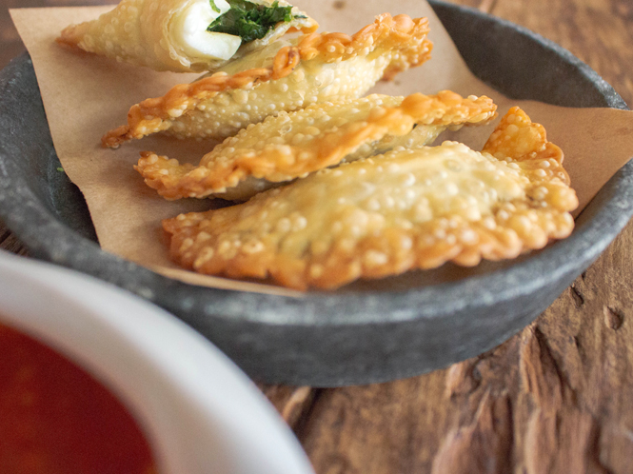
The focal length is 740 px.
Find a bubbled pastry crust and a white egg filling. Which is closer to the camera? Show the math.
Bubbled pastry crust: pixel (391, 213), depth: about 20.1 cm
White egg filling: pixel (198, 31), depth: about 24.1 cm
Compare the depths: 20.1 < 24.1
Answer: bubbled pastry crust
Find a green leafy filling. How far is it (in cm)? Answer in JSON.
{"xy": [249, 18], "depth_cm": 25.6}
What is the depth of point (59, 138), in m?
0.26
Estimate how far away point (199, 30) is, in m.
0.24
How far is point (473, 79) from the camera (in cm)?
31.1
